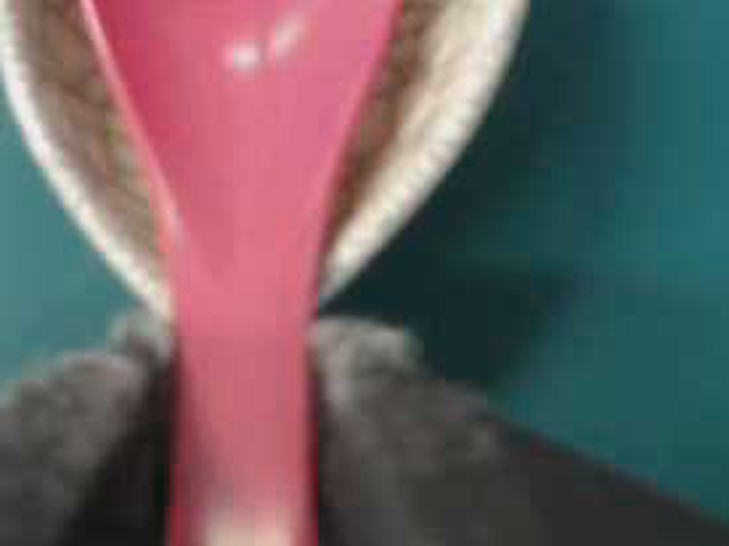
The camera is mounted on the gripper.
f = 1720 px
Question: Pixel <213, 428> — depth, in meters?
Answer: around 0.162 meters

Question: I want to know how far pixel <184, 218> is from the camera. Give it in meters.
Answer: around 0.175 meters

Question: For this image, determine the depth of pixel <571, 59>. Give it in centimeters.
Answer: around 21.7 centimeters

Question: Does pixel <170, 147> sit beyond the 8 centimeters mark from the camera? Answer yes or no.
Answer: yes

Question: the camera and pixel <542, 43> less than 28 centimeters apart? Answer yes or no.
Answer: yes

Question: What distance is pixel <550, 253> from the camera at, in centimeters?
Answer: around 20.5 centimeters

